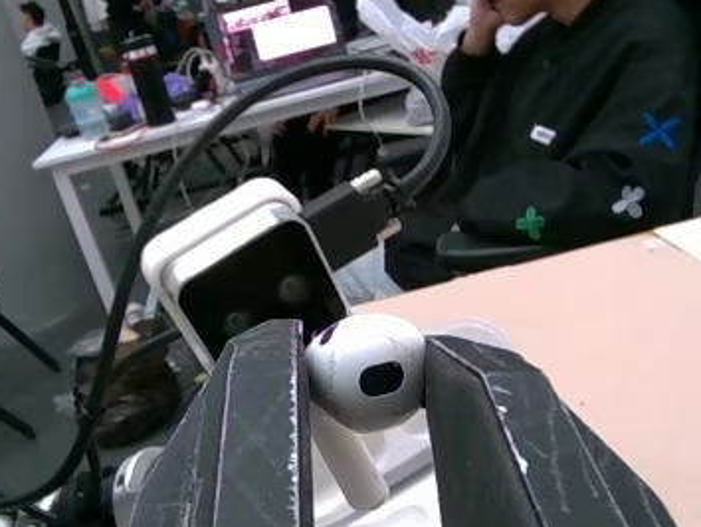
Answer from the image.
<question>Out of the surface at <543, 203> and the surface at <387, 426>, which one is the farther away?
A: the surface at <543, 203>
B: the surface at <387, 426></question>
<answer>A</answer>
<question>What distance separates the earbud at pixel <363, 373> from the camera?
A: 0.053m
B: 0.098m</question>
<answer>B</answer>
<question>Measure the earbud at pixel <363, 373> to the surface at <543, 203>, straight line.
A: 1.824m
B: 0.432m
C: 0.888m</question>
<answer>C</answer>
<question>Say how much deeper the surface at <246, 197> sits than the surface at <361, 321>.
A: 0.114m
B: 0.042m
C: 0.026m
D: 0.069m</question>
<answer>A</answer>
